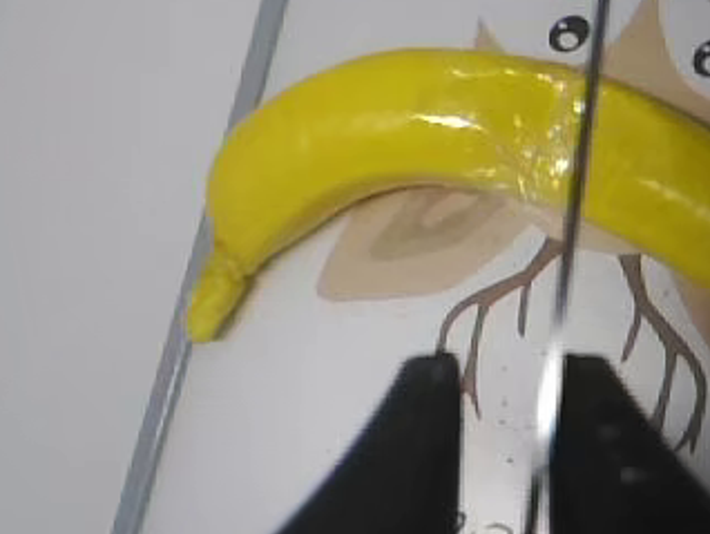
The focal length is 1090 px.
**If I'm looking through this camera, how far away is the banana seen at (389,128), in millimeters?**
258 mm

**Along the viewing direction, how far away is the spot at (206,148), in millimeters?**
312 mm

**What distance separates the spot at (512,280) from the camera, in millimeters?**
277 mm

